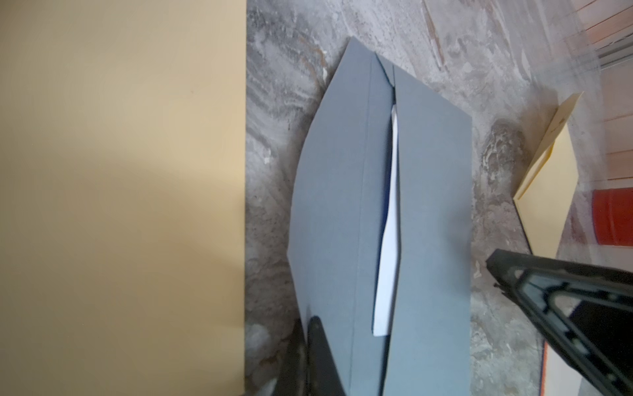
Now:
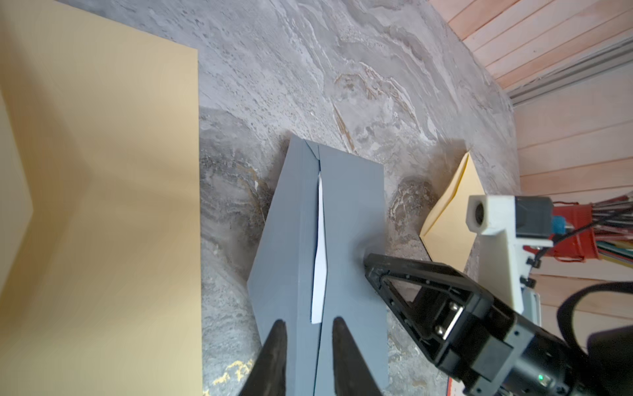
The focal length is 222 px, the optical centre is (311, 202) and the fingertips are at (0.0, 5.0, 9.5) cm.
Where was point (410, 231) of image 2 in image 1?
[503, 190]
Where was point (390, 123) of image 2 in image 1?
[484, 43]
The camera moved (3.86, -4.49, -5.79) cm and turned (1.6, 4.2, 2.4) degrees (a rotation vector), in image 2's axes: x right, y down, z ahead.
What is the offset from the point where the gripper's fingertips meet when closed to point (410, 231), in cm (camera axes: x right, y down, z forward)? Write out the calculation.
In image 1: (503, 190)
Lens distortion: small
Corrected for the turn = (503, 190) rotated by (-1.6, -4.2, -2.4) degrees = (475, 189)
Disparity in x = 475 - 410 = 65 px
Pixels from centre = 475 - 311 = 164 px
Depth = (focal length * move right - pixels from centre * move ahead) / disparity = (222 * 3.86 - 164 * (-5.79)) / 65 = (856.92 - (-949.56)) / 65 = 1806.48 / 65 = 27.8 cm
Right of the camera ≈ 12.4 cm
Down from the camera ≈ 3.4 cm
From the fingertips = (right, down, depth) - fingertips = (12.4, 3.4, 27.8) - (0.0, 5.0, 9.5) = (12.4, -1.6, 18.3) cm
Between the fingers? no
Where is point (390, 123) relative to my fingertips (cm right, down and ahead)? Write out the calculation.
In image 1: (484, 43)
Lens distortion: small
Corrected for the turn = (484, 43) rotated by (-1.6, -4.2, -2.4) degrees = (450, 54)
Disparity in y = 54 - 123 = -69 px
Pixels from centre = 54 - 202 = -148 px
Depth = (focal length * move down - pixels from centre * move ahead) / disparity = (222 * (-4.49) - (-148) * (-5.79)) / (-69) = (-996.78 - 856.92) / (-69) = -1853.7 / (-69) = 26.9 cm
Right of the camera ≈ 9.6 cm
Down from the camera ≈ -8.9 cm
From the fingertips = (right, down, depth) - fingertips = (9.6, -8.9, 26.9) - (0.0, 5.0, 9.5) = (9.6, -13.9, 17.4) cm
Between the fingers? no
